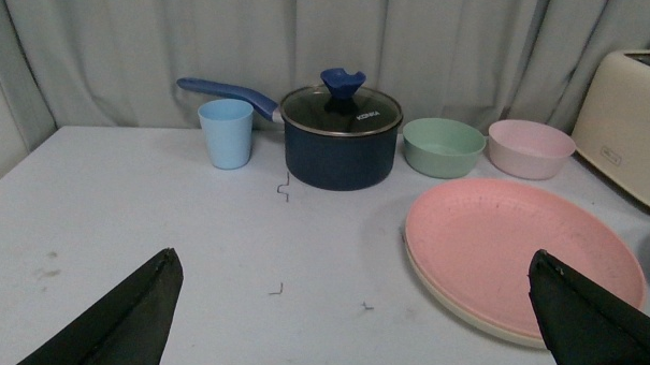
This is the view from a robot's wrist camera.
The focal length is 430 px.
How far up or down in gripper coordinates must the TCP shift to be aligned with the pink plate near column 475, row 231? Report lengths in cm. down by 25
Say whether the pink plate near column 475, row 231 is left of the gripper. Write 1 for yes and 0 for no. 0
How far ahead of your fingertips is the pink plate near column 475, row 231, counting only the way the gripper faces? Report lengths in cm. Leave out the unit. 32
